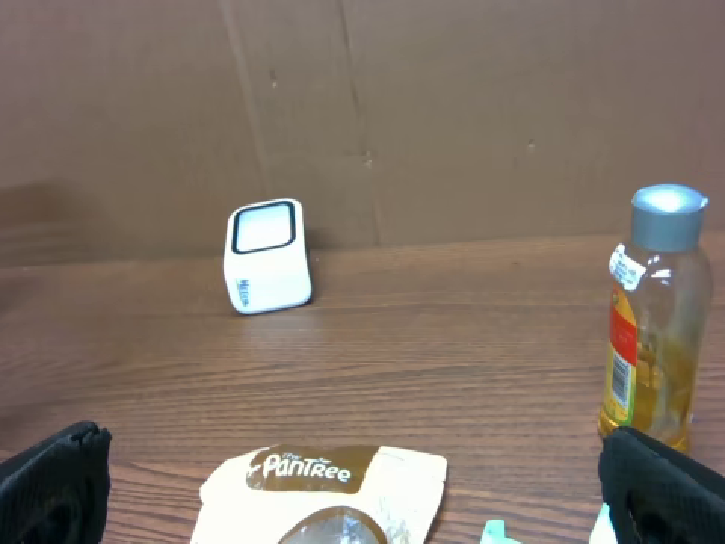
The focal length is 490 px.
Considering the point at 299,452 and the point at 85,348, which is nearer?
the point at 299,452

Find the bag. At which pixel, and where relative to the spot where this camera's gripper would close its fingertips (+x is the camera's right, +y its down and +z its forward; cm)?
(327, 487), offset (-2.0, 8.3, 17.3)

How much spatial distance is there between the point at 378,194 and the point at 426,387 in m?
0.306

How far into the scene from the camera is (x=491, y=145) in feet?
1.852

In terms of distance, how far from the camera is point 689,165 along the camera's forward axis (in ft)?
1.720

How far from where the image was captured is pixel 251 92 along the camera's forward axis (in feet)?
1.988

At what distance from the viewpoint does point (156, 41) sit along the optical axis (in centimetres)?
60.6

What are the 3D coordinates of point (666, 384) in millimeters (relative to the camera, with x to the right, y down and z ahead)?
(164, 61, 261)

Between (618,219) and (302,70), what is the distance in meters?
0.411

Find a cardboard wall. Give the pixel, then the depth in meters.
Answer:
(494,105), 0.545 meters

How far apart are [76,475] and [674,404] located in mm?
289

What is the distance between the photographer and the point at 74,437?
0.085 m

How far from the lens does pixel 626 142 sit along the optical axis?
0.529 m

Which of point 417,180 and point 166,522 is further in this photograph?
point 417,180

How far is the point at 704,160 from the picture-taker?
20.42 inches

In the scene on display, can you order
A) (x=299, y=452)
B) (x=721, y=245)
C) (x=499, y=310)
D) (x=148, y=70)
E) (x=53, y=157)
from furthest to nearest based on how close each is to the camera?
(x=53, y=157), (x=148, y=70), (x=721, y=245), (x=499, y=310), (x=299, y=452)

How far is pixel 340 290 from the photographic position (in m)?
0.559

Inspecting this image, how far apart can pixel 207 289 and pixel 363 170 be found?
24.8cm

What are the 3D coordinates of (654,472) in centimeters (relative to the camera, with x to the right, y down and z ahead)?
(4.7, 3.2, 7.7)
